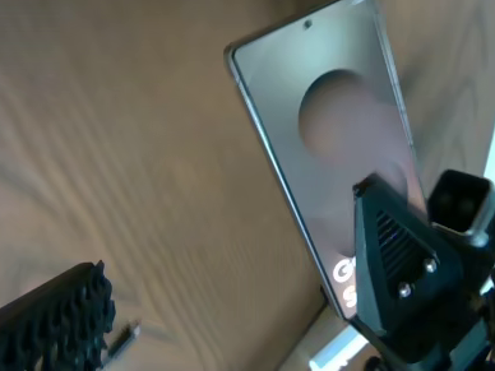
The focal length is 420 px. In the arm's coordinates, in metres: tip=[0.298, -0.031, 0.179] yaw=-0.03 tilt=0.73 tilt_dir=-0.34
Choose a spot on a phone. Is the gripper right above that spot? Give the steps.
Phone: at (311, 66)
Where the gripper would land: (66, 30)
Gap right in the image ≈ 0.074 m
Gap up in the image ≈ -0.002 m
Image right, in the arm's axes = (cos(yaw), sin(yaw)) = (cos(-0.03), sin(-0.03)) = (1.000, -0.030)
Image up, in the arm's axes = (-sin(yaw), cos(yaw)) = (0.030, 1.000)
Move = gap right × image right + gap up × image up = 0.074 × (1.000, -0.030) + (-0.002) × (0.030, 1.000) = (0.074, -0.004) m
Target = tip + move = (0.298, -0.031) + (0.074, -0.004) = (0.372, -0.035) m
Length of the move = √(0.074² + (-0.004)²) = 0.074 m
Lined up (within 0.02 m)? 0.074 ≥ 0.02, so no
